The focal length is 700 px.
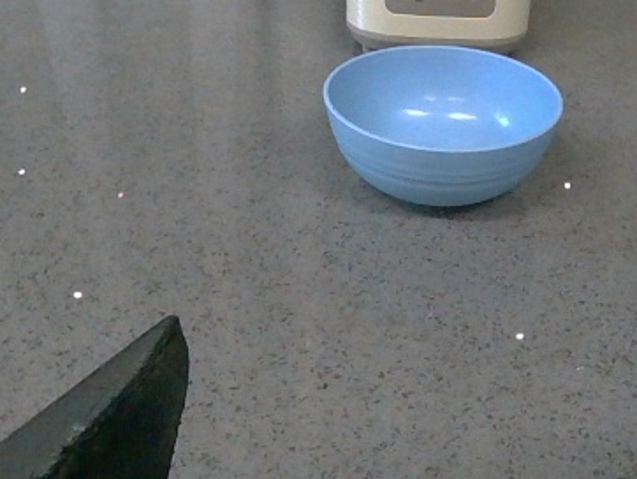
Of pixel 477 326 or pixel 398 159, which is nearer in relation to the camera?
pixel 477 326

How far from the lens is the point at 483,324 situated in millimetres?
313

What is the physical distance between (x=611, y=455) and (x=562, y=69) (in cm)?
38.7

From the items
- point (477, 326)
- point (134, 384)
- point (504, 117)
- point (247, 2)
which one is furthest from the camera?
point (247, 2)

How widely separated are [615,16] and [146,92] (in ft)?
1.518

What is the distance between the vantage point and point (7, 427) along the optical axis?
283mm

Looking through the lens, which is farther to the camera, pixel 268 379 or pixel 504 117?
pixel 504 117

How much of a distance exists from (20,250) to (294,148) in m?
0.169

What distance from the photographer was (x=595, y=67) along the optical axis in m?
0.558

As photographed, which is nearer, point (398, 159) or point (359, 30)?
point (398, 159)

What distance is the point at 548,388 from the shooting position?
280mm

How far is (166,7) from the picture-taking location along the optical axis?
0.710 m

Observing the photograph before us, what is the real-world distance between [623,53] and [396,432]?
1.516 feet

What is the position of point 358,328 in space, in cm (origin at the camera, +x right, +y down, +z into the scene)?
(1.8, 3.9, 31.5)

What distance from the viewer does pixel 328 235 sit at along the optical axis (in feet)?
1.236

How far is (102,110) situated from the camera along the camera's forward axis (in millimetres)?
514

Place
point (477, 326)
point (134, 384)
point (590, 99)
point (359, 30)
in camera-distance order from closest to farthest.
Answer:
1. point (134, 384)
2. point (477, 326)
3. point (590, 99)
4. point (359, 30)

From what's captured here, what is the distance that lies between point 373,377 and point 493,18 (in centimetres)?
34.3

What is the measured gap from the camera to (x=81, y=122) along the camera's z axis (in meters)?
0.498

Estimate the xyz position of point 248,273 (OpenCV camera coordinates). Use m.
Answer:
(-0.033, 0.016, 0.352)

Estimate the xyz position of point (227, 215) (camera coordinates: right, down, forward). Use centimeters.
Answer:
(-4.8, -1.3, 39.4)

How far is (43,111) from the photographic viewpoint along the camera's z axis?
0.513 m

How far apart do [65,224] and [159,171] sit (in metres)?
0.067
